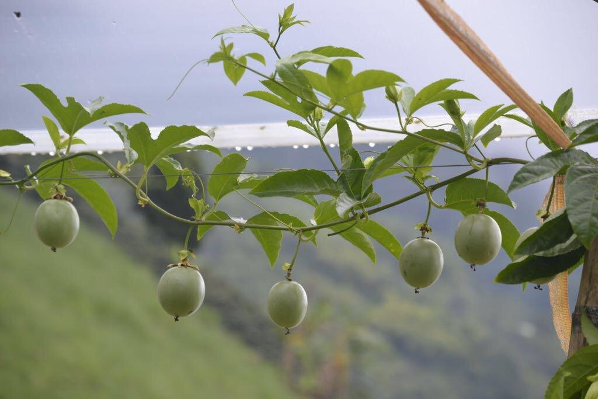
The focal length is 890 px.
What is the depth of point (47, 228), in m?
1.138
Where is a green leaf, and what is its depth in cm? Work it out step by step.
Location: (75, 109)
Opposite edges: (23, 85), (143, 113)
Span in pixels = sqrt((143 - 23)^2 + (113 - 85)^2) = 123 px
Physical span: about 15.9 cm
Depth = focal length * physical span / span in pixels = 890 * 15.9 / 123 = 115.0 cm
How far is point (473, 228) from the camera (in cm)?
103.5
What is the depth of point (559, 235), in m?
0.983
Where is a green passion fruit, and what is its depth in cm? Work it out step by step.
Location: (524, 256)
Opposite edges: (521, 232), (541, 289)
Span in pixels = sqrt((541 - 521)^2 + (289 - 232)^2) = 60 px
Physical span: about 7.0 cm
Depth = focal length * physical span / span in pixels = 890 * 7.0 / 60 = 103.8 cm
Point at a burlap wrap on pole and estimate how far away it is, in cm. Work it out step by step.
Location: (561, 278)
Opposite edges: (556, 177), (566, 353)
Span in pixels = sqrt((566 - 556)^2 + (353 - 177)^2) = 176 px
Physical span: about 23.0 cm
Depth = focal length * physical span / span in pixels = 890 * 23.0 / 176 = 116.3 cm
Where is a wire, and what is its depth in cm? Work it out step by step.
Location: (230, 174)
Opposite edges: (37, 177), (507, 163)
Span in pixels = sqrt((507 - 37)^2 + (177 - 163)^2) = 470 px
Physical span: about 63.4 cm
Depth = focal length * physical span / span in pixels = 890 * 63.4 / 470 = 120.1 cm
